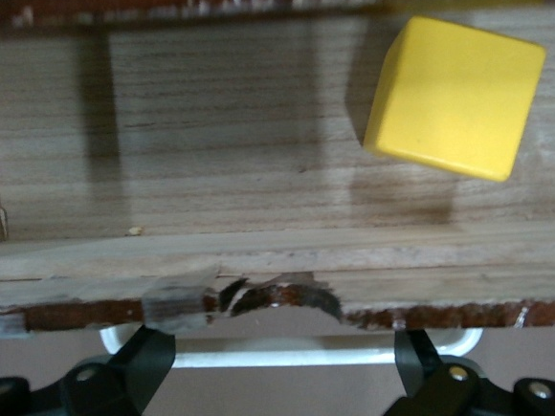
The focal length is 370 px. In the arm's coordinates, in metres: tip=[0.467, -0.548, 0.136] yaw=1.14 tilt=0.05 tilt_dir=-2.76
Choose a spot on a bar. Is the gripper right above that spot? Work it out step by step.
Bar: pixel (288, 351)
Spot straight below the gripper: (291, 308)
Error right in the image ~ -0.001 m
Error up in the image ~ -0.018 m
Image right, in the arm's axes = (cos(yaw), sin(yaw)) = (cos(1.14), sin(1.14)) = (0.418, 0.909)
Image up, in the arm's axes = (-sin(yaw), cos(yaw)) = (-0.909, 0.418)
Move = error right * image right + error up * image up = -0.001 * (0.418, 0.909) + (-0.018) * (-0.909, 0.418) = (0.016, -0.008) m
New position = tip + move = (0.467, -0.548) + (0.016, -0.008) = (0.483, -0.556) m
Distance to move = sqrt(0.016**2 + (-0.008)**2) = 0.018 m
Lined up (within 0.02 m)? 0.018 < 0.02, so yes
